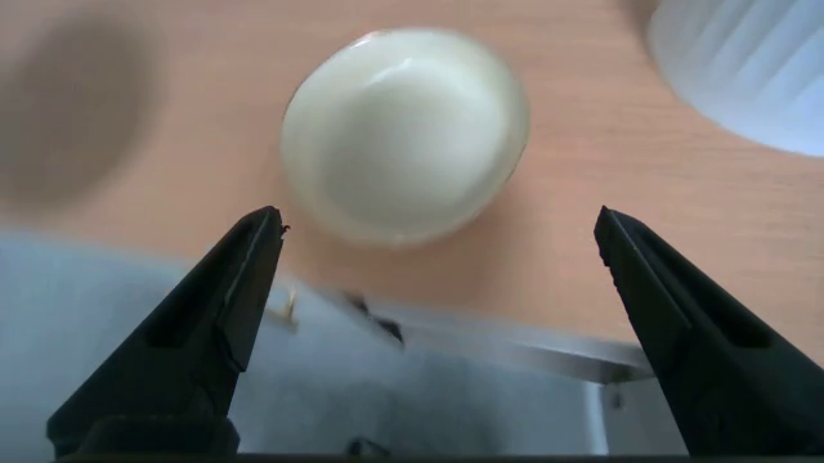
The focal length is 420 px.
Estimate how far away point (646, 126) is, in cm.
24.6
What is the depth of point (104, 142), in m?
0.338
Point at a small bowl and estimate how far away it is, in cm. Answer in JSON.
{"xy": [406, 129], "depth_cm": 28.1}
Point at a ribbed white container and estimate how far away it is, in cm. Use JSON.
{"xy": [746, 64], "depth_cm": 21.0}
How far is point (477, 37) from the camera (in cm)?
29.9
